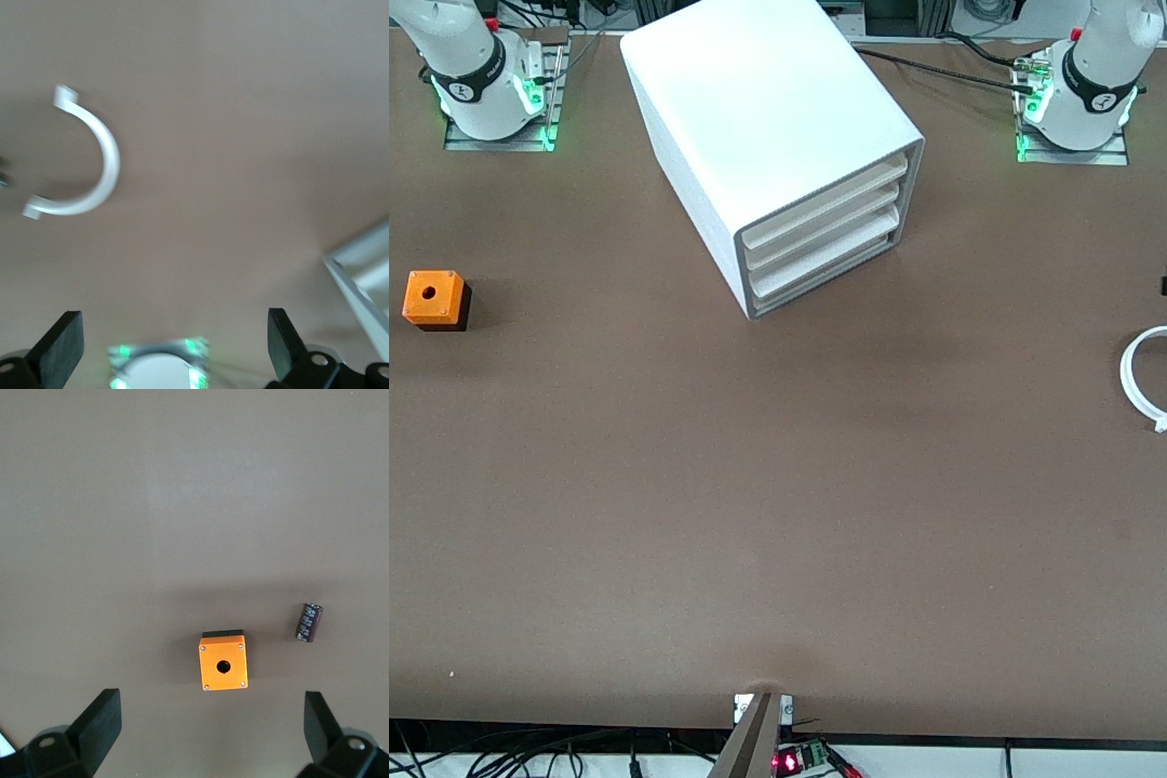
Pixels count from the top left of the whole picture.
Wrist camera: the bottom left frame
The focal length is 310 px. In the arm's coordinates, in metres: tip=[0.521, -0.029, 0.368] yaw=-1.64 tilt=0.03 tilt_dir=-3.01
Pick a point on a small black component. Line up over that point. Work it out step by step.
Small black component: at (310, 622)
Where the gripper would land: (226, 588)
Gap right in the picture ~ 0.137 m
Gap up in the picture ~ -0.057 m
Picture right, in the arm's axes = (cos(yaw), sin(yaw)) = (cos(-1.64), sin(-1.64)) = (-0.069, -0.998)
Picture up, in the arm's axes = (-sin(yaw), cos(yaw)) = (0.998, -0.069)
Move = gap right * picture right + gap up * picture up = 0.137 * (-0.069, -0.998) + (-0.057) * (0.998, -0.069) = (-0.066, -0.133) m
New position = tip + move = (0.521, -0.029) + (-0.066, -0.133) = (0.455, -0.162) m
Distance to move = sqrt((-0.066)**2 + (-0.133)**2) = 0.148 m
Lined up to begin with (within 0.02 m)? 0.148 >= 0.02, so no
